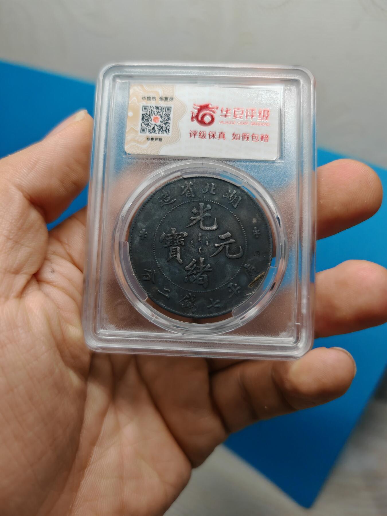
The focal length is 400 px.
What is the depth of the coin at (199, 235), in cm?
11.1
